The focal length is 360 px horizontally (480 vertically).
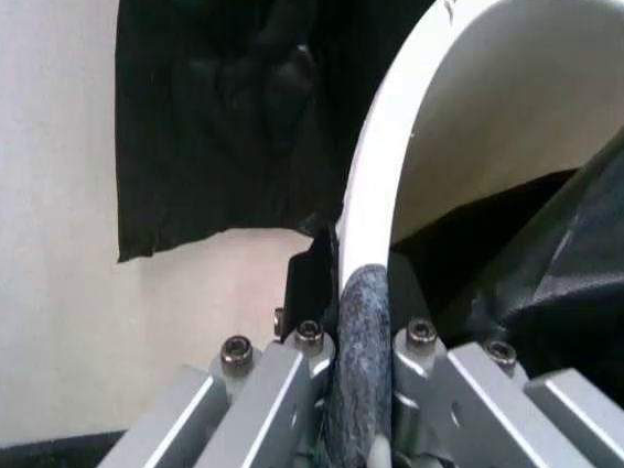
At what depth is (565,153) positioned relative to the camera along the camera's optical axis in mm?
188

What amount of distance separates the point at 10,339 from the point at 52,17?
0.240 metres

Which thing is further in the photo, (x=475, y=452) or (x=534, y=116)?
(x=534, y=116)

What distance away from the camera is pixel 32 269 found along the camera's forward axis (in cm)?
31.6

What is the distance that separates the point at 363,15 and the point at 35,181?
27.7 cm

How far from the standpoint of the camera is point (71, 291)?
1.106 feet

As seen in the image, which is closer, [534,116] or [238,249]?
[534,116]

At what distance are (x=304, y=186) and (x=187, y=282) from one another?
146 millimetres

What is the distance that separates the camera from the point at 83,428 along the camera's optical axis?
0.418 metres

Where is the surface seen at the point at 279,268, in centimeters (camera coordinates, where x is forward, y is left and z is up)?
(40.4, 3.6, -2.9)

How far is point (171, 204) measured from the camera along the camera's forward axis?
0.274 metres

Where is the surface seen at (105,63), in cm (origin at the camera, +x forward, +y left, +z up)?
(26.7, 15.4, 9.5)

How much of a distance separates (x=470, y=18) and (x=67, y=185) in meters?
0.312

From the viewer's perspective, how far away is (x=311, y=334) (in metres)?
0.090

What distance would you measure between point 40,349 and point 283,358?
0.390 m

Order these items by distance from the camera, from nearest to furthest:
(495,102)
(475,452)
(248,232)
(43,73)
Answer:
(475,452) → (495,102) → (43,73) → (248,232)

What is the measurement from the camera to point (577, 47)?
0.152 meters

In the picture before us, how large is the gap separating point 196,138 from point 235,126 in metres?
0.033

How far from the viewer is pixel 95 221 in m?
0.316

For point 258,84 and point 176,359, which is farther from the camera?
point 176,359

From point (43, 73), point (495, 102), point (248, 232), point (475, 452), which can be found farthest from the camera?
point (248, 232)

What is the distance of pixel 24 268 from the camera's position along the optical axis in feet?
1.029

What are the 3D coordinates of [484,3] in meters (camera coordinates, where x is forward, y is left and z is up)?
(0.117, -0.056, 0.056)
